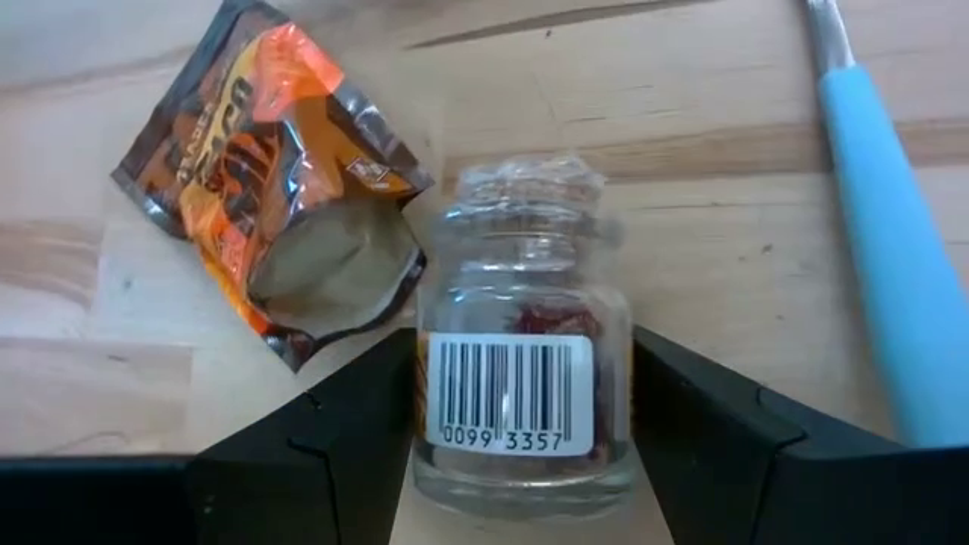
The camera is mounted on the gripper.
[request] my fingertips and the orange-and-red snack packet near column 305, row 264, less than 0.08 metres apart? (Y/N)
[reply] Y
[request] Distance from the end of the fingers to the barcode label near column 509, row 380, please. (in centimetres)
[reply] Approximately 3.6 centimetres
